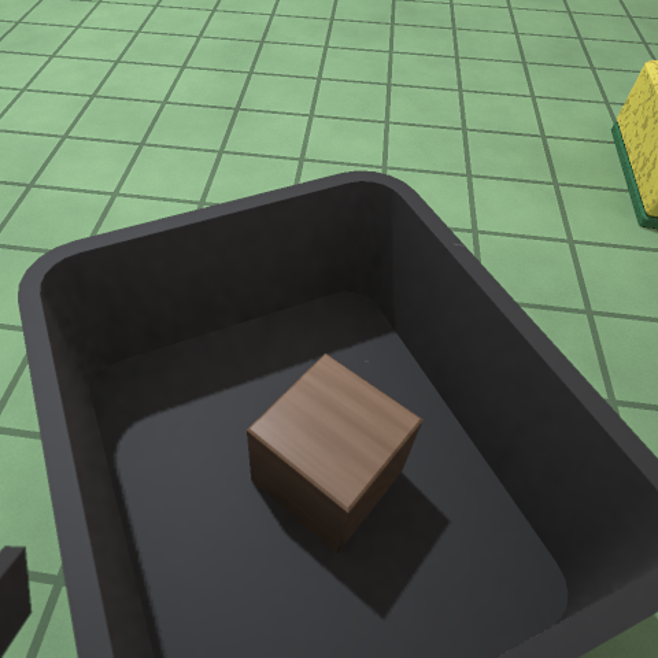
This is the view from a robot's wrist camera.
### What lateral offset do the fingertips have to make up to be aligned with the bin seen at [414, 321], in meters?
0.033 m to the right

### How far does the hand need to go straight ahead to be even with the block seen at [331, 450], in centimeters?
Approx. 5.9 cm

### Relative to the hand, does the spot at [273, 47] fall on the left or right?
Left

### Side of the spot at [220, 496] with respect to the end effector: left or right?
Left

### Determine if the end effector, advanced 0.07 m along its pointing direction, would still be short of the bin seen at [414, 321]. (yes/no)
Yes

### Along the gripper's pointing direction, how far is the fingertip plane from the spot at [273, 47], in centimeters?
Approx. 32.4 cm

